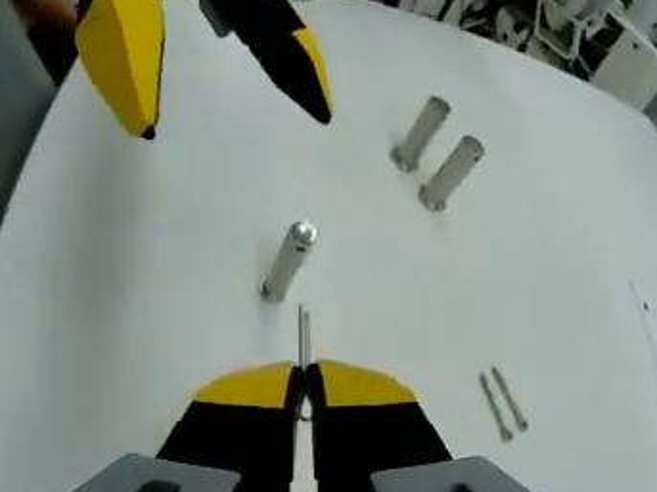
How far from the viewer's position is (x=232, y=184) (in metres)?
0.266

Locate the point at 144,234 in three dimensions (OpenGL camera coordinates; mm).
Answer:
(-109, 5, -225)

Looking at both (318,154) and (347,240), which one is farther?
(318,154)

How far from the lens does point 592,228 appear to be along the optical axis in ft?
1.287

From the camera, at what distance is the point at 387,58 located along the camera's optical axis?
0.426 metres

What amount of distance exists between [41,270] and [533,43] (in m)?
2.601

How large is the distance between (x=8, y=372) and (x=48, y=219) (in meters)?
0.098

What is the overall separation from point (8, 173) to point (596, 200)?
1.965 ft

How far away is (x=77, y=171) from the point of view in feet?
0.749

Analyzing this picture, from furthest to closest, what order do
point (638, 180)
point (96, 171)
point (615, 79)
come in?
point (615, 79)
point (638, 180)
point (96, 171)

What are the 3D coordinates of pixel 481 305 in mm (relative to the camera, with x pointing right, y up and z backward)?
(112, -46, -283)

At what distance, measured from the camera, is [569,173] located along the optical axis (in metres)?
0.435

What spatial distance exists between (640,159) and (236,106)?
0.713 metres

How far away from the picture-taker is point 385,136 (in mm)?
345

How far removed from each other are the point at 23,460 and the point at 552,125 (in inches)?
25.22

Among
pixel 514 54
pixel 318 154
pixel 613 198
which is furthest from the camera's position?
pixel 514 54

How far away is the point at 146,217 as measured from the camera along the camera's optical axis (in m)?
0.231

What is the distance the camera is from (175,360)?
19.7 centimetres

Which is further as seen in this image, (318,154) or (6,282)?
(318,154)

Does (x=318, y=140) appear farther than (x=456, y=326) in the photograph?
Yes

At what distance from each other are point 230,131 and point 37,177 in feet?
0.482

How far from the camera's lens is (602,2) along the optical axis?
1860mm

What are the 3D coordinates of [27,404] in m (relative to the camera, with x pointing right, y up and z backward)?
(-0.147, -0.088, -0.153)
